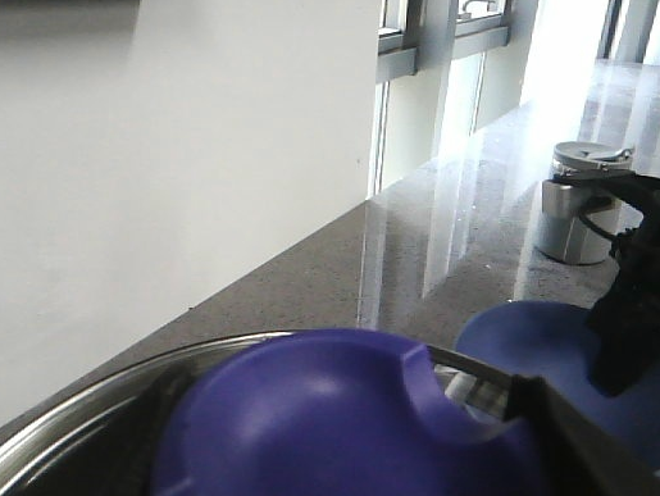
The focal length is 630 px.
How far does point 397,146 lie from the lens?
1768 mm

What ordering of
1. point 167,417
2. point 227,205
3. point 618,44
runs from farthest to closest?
1. point 618,44
2. point 227,205
3. point 167,417

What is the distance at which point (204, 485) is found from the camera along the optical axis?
0.274 ft

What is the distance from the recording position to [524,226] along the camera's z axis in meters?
0.815

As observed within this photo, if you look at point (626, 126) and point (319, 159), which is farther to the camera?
point (626, 126)

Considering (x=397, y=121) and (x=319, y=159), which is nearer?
(x=319, y=159)

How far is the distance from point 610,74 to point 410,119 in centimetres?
68.0

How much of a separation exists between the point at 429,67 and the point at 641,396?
1345 mm

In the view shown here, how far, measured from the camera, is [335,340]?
107 mm

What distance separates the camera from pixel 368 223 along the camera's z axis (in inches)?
31.35

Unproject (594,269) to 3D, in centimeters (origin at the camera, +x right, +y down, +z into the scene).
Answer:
(30.2, 2.5, 71.4)

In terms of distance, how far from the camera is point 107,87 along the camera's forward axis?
0.445 meters

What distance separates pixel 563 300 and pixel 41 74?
1.687ft

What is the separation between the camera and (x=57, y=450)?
197mm

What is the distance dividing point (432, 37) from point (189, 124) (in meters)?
1.234

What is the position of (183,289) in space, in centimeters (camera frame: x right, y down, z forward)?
(-13.2, 3.7, 57.8)

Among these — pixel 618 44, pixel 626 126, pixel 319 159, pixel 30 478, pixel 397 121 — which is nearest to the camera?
pixel 30 478

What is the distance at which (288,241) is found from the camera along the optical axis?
2.354 ft

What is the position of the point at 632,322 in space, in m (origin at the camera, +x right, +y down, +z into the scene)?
(0.204, 0.050, 0.422)

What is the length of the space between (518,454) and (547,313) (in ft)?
1.381

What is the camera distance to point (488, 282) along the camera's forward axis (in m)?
0.676

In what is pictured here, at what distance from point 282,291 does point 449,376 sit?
0.421 meters

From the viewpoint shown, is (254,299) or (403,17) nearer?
(254,299)
